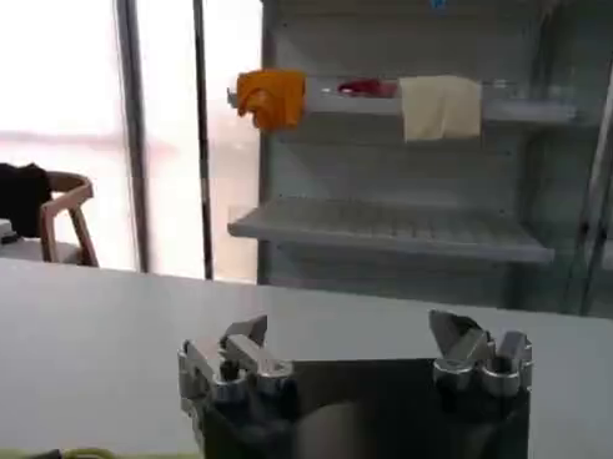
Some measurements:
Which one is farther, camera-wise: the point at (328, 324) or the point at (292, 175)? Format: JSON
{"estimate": "point at (292, 175)"}
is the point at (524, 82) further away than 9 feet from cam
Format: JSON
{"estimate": false}
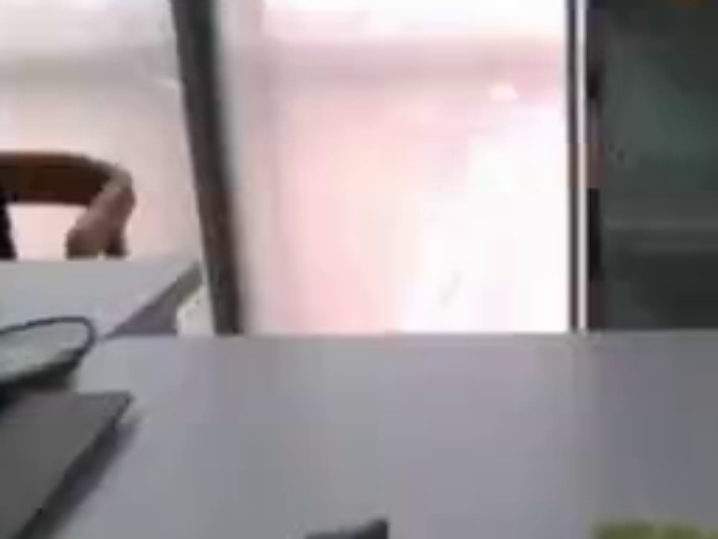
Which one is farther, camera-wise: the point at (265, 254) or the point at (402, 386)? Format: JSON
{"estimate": "point at (265, 254)"}
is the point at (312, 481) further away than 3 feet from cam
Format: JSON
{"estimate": false}
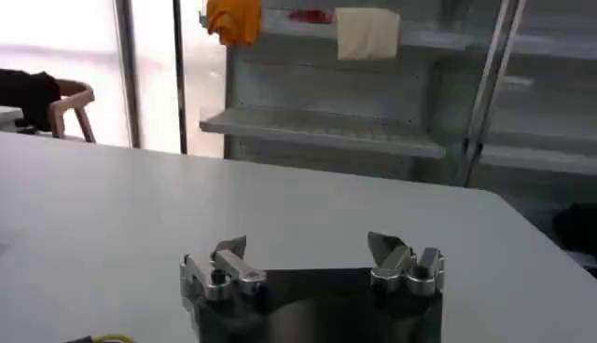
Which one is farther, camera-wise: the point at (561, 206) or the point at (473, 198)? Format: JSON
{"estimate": "point at (561, 206)"}
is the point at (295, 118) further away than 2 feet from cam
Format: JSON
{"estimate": true}
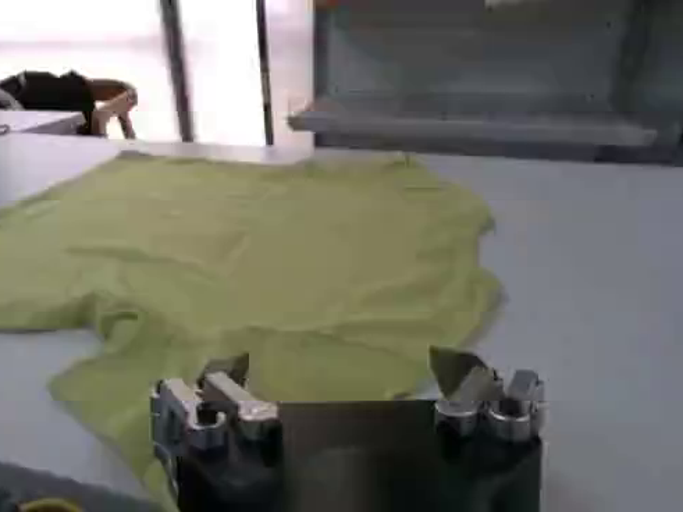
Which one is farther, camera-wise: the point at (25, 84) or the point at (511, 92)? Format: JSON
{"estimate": "point at (25, 84)"}
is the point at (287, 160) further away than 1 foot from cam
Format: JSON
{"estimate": true}
